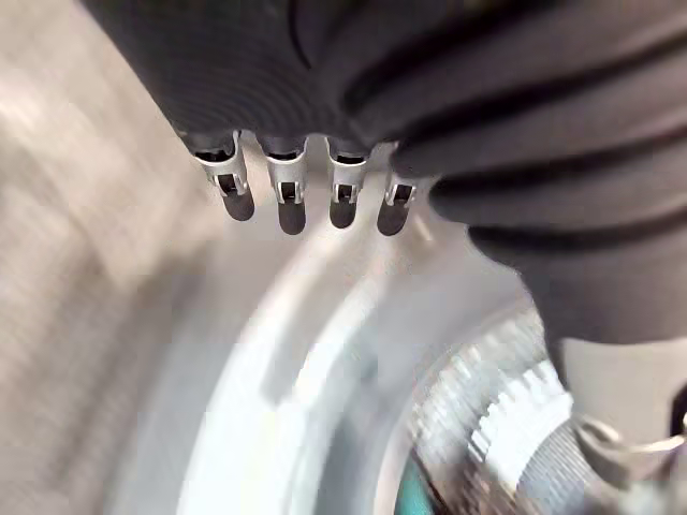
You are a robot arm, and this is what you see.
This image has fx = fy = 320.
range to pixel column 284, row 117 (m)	0.07
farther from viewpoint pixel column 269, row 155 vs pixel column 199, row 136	pixel column 269, row 155
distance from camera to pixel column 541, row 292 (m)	0.07
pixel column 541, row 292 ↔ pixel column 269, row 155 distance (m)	0.11
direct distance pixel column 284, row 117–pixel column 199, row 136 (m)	0.04
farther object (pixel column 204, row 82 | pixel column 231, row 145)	pixel column 231, row 145
